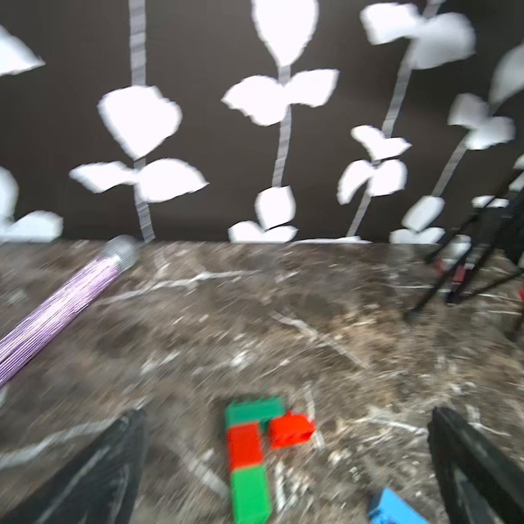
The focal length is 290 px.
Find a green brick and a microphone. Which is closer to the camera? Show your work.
Green brick: at (251, 494), depth ≈ 27.3 cm
Microphone: at (12, 352), depth ≈ 32.4 cm
Compare the depths: 27.3 < 32.4
Answer: green brick
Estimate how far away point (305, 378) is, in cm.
40.5
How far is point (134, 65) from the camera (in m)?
0.405
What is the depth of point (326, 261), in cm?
60.2
